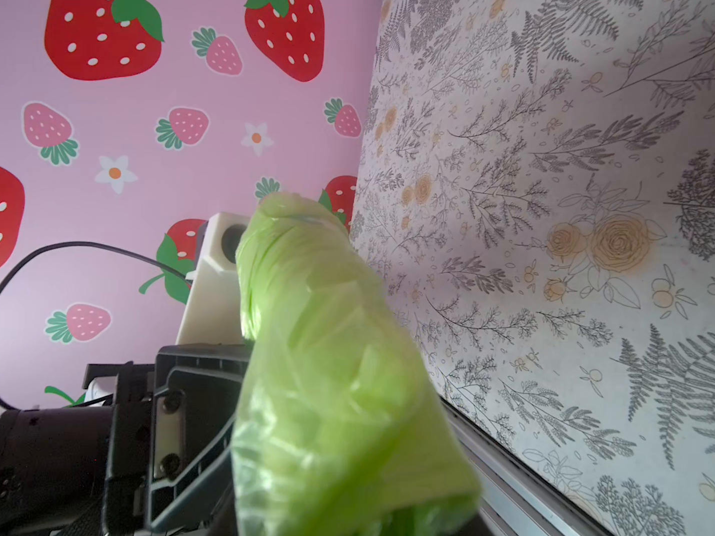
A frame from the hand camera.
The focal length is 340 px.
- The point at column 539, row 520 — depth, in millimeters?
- The camera is 281mm from the point at column 539, row 520.
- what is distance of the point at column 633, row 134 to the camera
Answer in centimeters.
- I'd say 24.3cm.
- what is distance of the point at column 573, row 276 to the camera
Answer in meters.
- The camera is 0.274m from the point at column 573, row 276.
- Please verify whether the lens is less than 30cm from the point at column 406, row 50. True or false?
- False.
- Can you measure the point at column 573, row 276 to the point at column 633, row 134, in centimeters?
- About 10.3cm.
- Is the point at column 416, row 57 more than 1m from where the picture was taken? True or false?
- False.
